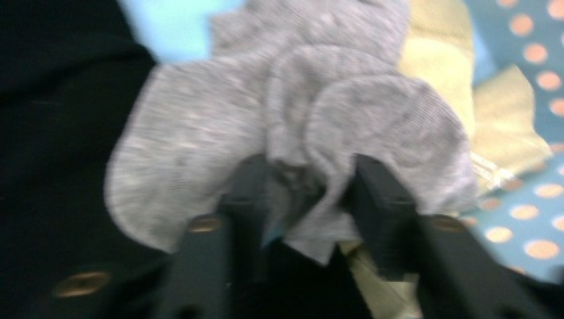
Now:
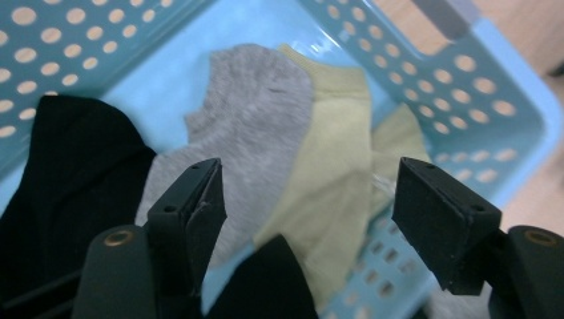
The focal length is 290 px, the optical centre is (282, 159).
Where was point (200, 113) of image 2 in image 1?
[237, 16]
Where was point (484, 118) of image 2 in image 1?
out of view
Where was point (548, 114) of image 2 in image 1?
out of view
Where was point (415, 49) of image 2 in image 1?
out of view
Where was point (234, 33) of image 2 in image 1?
out of view
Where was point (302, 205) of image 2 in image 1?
hidden
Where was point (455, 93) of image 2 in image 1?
out of view
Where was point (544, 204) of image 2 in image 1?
out of view
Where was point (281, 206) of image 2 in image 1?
hidden
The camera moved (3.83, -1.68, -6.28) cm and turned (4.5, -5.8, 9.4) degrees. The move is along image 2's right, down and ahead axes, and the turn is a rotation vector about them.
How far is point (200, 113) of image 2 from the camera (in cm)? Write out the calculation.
In image 1: (237, 16)
Lens distortion: small
With the camera's turn undone = (237, 16) rotated by (-4.5, 5.8, -9.4) degrees = (248, 51)
Shift in y = 51 - 113 = -62 px
Pixels from centre = 51 - 159 = -108 px
Depth = (focal length × move down - pixels from centre × move ahead) / shift = (290 × (-1.68) - (-108) × (-6.28)) / (-62) = (-487.2 - 678.24) / (-62) = -1165.44 / (-62) = 18.8 cm
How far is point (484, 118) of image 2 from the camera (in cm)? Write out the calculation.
In image 1: out of view, so can't triangulate
Depth ≈ 15.9 cm
